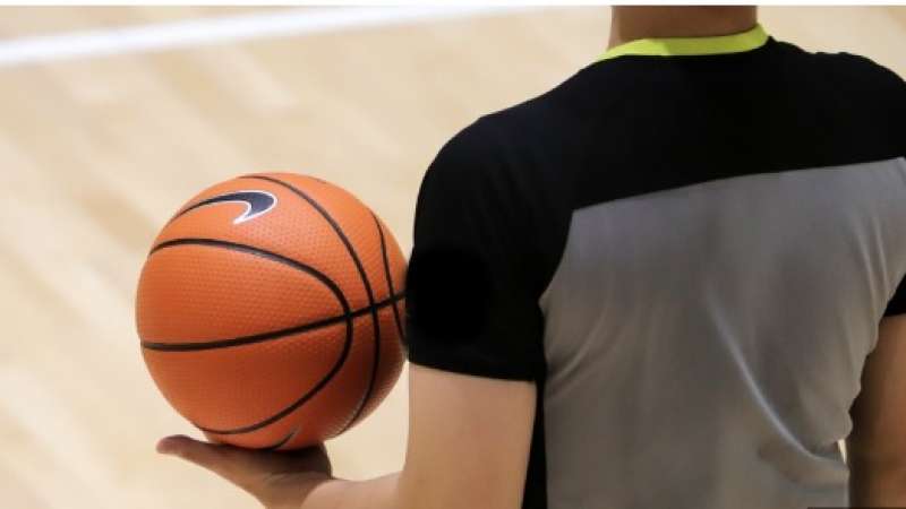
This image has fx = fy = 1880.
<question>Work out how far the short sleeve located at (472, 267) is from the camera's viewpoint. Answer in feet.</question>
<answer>4.8</answer>
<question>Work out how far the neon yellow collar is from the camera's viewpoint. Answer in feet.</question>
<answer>4.9</answer>
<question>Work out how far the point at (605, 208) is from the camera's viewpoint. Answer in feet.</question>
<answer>4.8</answer>
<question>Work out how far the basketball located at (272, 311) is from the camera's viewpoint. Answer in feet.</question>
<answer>5.8</answer>
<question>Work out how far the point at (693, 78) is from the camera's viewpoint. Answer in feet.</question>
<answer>4.8</answer>
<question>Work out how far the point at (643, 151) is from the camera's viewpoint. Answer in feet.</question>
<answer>4.8</answer>
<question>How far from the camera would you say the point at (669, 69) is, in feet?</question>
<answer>4.8</answer>
